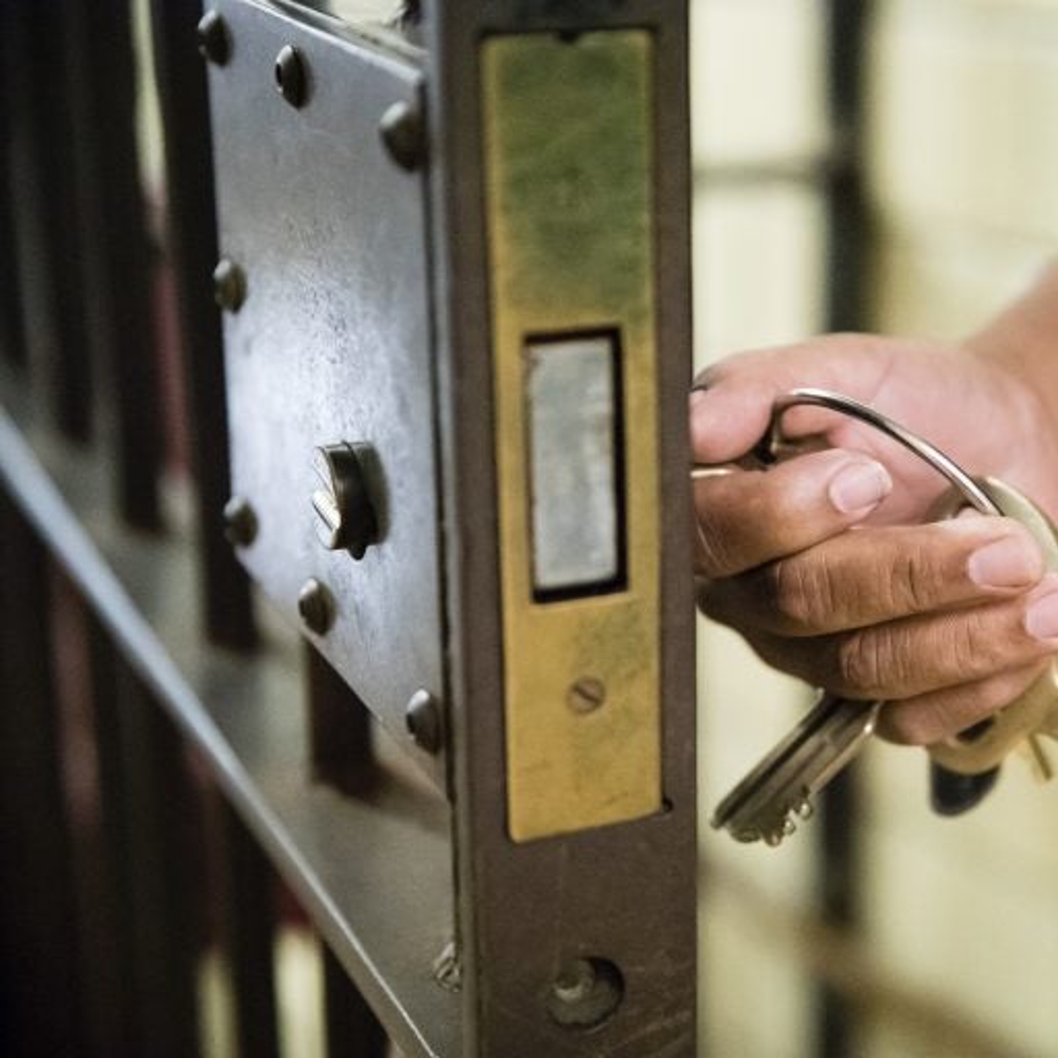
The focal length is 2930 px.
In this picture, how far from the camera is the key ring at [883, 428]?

That's 68.3 centimeters.

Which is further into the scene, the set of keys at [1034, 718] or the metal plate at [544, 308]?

The more distant is the set of keys.

